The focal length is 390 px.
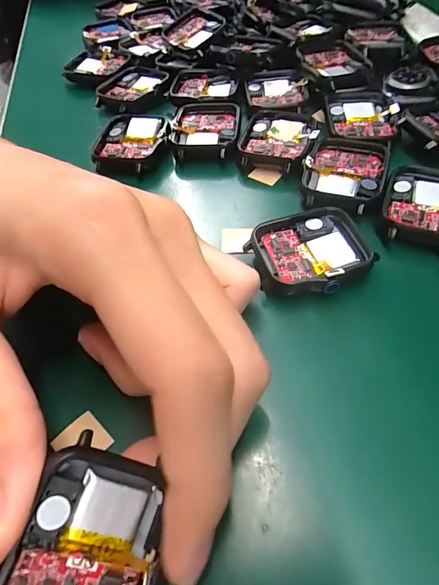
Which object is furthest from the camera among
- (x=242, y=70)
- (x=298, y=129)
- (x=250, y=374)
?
(x=242, y=70)

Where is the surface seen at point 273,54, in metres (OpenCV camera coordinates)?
(0.034, -0.149, 0.246)

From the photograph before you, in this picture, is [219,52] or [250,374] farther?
[219,52]

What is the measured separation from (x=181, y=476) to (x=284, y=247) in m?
0.103

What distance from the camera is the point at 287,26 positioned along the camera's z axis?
0.876 ft

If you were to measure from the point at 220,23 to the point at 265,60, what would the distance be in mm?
52

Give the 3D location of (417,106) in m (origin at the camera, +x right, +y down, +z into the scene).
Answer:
(0.108, -0.102, 0.214)

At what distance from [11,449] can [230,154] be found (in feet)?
0.553

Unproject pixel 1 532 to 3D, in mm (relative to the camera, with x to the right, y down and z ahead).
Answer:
(-45, 50, 81)

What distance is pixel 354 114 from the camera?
8.62 inches

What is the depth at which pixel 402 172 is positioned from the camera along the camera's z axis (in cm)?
18.3

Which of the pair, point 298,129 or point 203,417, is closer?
point 203,417

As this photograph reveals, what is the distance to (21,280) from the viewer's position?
0.343 feet

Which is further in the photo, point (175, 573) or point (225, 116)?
point (225, 116)

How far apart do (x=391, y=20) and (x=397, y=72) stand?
5.6 cm

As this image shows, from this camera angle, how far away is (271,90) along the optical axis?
0.797 feet

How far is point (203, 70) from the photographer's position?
0.257 m

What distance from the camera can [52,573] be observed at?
0.090 metres

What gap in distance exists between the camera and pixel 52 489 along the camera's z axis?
0.091 metres

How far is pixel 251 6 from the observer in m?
0.274

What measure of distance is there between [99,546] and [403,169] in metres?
0.187

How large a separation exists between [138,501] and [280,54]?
0.856 feet

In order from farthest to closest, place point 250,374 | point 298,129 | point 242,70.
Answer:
point 242,70
point 298,129
point 250,374
